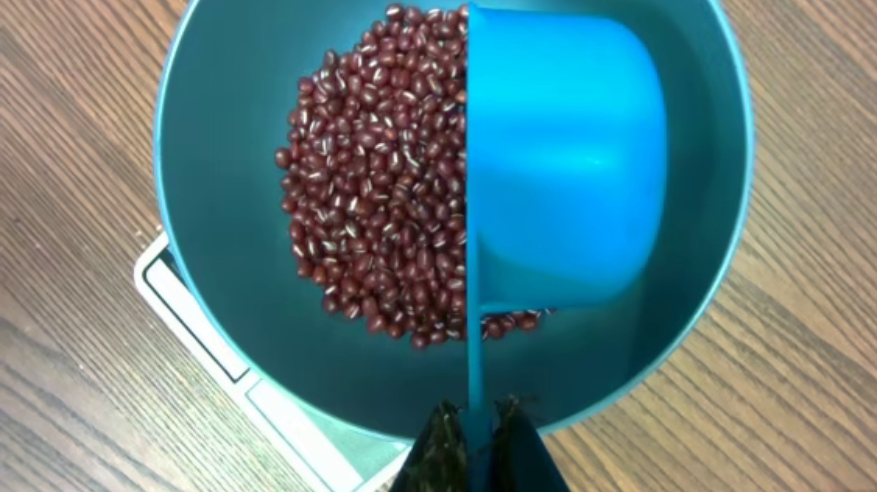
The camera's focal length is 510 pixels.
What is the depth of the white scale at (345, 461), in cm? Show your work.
Actual size ≈ 15.1 cm
Opposite edges: (134, 272), (379, 485)
Size in the image = √((379 − 134)² + (485 − 272)²) = 325 px
Distance = focal length × actual size ÷ size in the image = 510 × 15.1 ÷ 325 = 23.7 cm
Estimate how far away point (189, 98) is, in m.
0.150
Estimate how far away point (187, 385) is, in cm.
24.9
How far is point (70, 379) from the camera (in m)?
0.250
